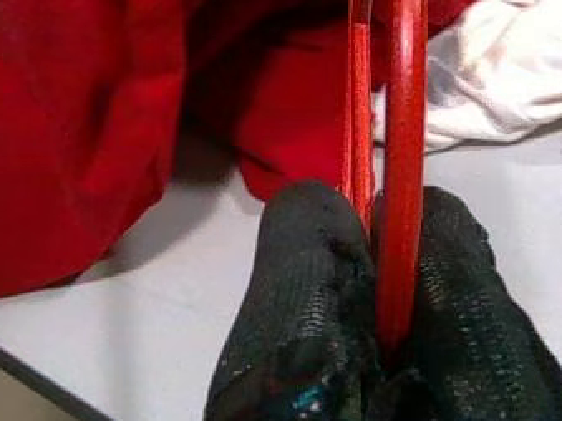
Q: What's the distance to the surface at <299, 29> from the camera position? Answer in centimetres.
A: 32 centimetres.
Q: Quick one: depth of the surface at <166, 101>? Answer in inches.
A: 9 inches.
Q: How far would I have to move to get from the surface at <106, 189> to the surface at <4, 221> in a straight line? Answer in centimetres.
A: 6 centimetres.
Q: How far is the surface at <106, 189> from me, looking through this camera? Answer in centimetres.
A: 23 centimetres.
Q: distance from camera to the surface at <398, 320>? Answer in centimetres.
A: 7 centimetres.
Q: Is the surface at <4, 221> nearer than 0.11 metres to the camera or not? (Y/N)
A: N.
